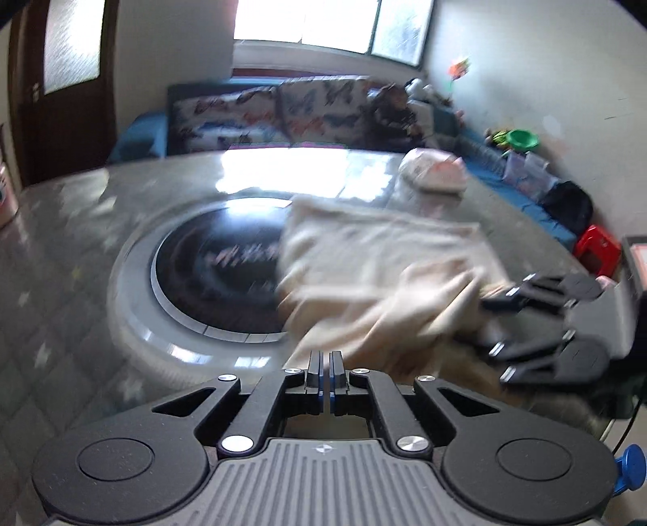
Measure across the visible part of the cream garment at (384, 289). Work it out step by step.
True span ≈ 18.8 cm
Endpoints: (278, 279), (479, 299)
Span in pixels = √((479 - 278)² + (299 - 279)²) = 202 px
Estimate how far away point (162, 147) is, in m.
1.080
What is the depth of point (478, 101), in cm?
206.8
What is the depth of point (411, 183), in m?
0.549
